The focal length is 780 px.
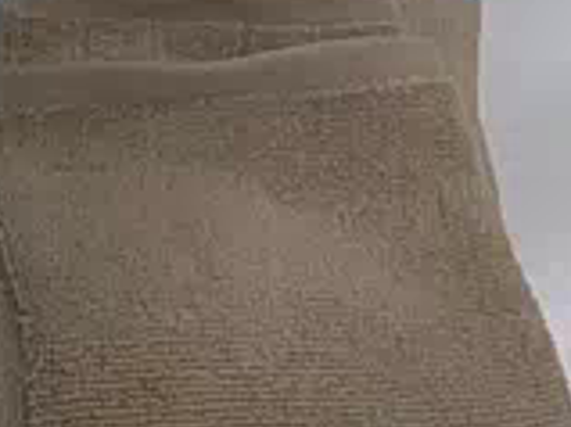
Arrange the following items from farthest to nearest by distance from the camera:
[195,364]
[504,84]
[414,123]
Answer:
[504,84] → [414,123] → [195,364]

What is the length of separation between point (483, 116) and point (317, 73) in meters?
0.130

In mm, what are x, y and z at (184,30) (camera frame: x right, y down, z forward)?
(-34, -61, 261)

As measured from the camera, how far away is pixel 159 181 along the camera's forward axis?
0.224m

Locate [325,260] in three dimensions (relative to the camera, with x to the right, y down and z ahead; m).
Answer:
(0.010, 0.013, 0.228)

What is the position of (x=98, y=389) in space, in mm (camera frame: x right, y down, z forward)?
(-45, 42, 182)

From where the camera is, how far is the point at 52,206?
20.8 centimetres

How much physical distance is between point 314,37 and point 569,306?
5.74 inches

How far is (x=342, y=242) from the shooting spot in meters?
0.234

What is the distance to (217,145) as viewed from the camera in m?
0.237

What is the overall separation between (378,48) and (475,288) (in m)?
0.083

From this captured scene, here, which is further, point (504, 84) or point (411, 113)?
point (504, 84)

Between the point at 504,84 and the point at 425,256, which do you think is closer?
the point at 425,256

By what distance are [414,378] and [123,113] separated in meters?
0.113

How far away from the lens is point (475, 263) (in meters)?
0.243

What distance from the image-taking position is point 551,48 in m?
0.411

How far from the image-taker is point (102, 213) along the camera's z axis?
0.212 meters

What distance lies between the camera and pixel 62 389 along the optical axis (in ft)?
0.587

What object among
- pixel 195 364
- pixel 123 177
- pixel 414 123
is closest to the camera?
pixel 195 364

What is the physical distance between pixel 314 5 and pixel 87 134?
9.7cm

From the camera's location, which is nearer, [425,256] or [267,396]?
[267,396]

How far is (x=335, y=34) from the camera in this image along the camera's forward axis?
0.272 metres

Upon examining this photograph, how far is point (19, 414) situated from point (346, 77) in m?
0.146
